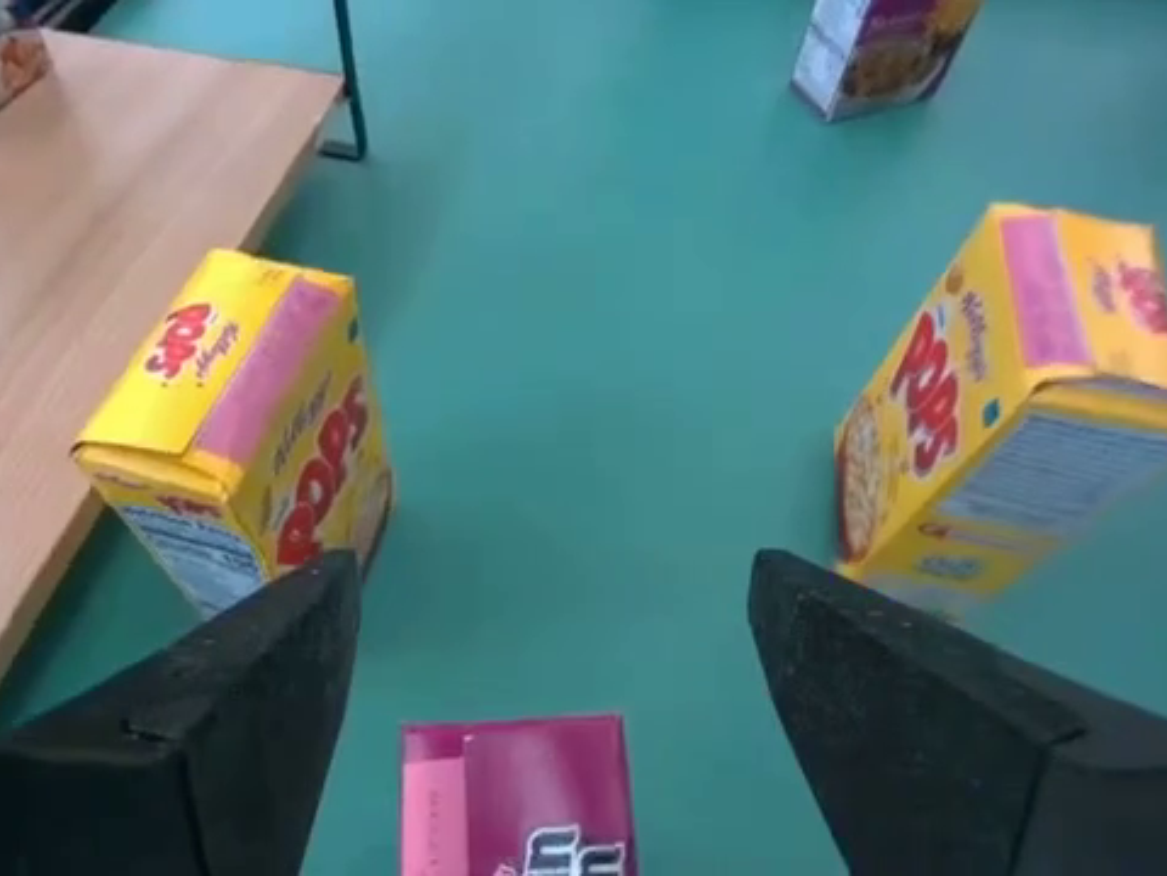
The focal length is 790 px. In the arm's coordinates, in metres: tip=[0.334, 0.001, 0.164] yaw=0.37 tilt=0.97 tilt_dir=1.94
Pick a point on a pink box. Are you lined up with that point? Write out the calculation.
Pink box: at (516, 799)
Where the gripper would land if lowered straight down: (516, 821)
Error right in the image ≈ -0.005 m
Error up in the image ≈ -0.018 m (as if seen from straight overhead; perspective puts the point's pixel above the landing spot)
Image right, in the arm's axes = (cos(yaw), sin(yaw)) = (cos(0.37), sin(0.37)) = (0.932, 0.362)
Image up, in the arm's axes = (-sin(yaw), cos(yaw)) = (-0.362, 0.932)
Move = error right × image right + error up × image up = -0.005 × (0.932, 0.362) + (-0.018) × (-0.362, 0.932) = (0.002, -0.019) m
Target = tip + move = (0.334, 0.001) + (0.002, -0.019) = (0.336, -0.018) m
Length of the move = √(0.002² + (-0.019)²) = 0.019 m
Lined up (within 0.02 m)? 0.019 < 0.02, so yes
